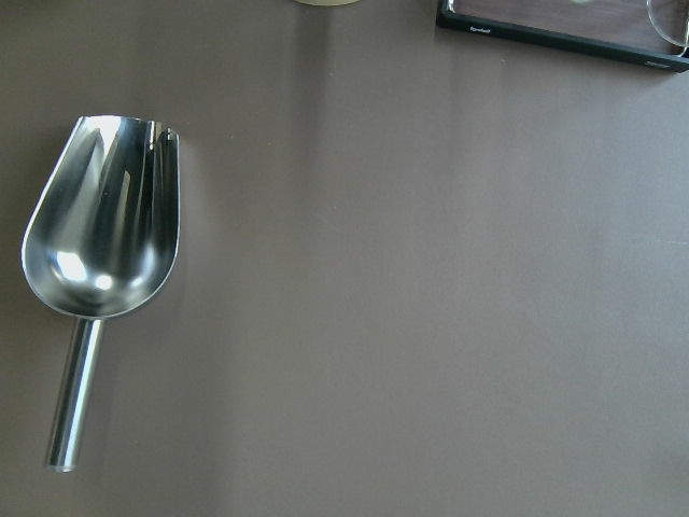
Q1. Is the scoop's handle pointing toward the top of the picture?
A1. No, it points toward the bottom.

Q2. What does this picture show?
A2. A shiny metal scoop lies on a plain brownish-grey surface, with parts of a few other objects showing along the top edge.

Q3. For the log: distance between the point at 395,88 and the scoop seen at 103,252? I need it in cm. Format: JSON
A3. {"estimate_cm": 24.6}

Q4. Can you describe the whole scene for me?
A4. A mostly empty, brownish-grey surface fills the view, with a polished metal scoop lying on the left side, its handle pointing toward the bottom. In the top right corner is part of a dark-edged tray-like object with something clear and rounded on it. A sliver of a pale yellowish object peeks in at the top edge.

